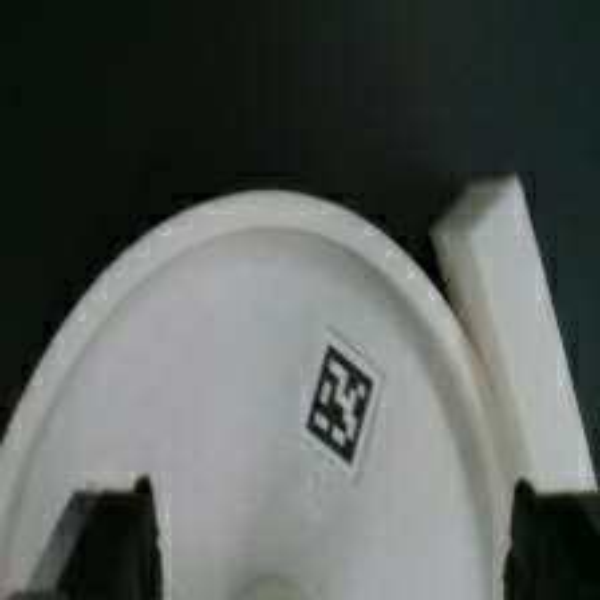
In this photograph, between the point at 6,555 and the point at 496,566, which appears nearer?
the point at 6,555

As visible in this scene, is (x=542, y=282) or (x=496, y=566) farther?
(x=496, y=566)

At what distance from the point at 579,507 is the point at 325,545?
0.336 ft

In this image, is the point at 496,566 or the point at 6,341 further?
the point at 496,566

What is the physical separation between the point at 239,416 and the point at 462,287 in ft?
0.274

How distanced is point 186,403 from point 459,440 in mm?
105

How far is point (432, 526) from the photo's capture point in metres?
0.168

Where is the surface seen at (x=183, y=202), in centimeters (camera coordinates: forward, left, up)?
(15.5, 4.4, 1.9)

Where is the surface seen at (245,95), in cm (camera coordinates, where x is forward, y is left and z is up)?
(15.7, 2.2, 4.2)

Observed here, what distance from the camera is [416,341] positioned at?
163mm

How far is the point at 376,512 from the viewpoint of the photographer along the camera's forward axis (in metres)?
0.165

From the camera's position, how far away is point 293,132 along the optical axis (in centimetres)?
16.0

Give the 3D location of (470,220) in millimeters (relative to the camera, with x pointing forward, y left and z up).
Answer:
(146, -57, 14)

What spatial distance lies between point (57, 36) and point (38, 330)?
5.8 centimetres

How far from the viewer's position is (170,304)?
15.0cm

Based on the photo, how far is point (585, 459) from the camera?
0.490 ft

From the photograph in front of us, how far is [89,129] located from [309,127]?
78 millimetres

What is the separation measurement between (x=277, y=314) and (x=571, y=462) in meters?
0.108

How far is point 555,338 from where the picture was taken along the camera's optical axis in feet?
0.482

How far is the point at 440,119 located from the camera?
169 millimetres

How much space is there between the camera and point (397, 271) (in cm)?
15.3
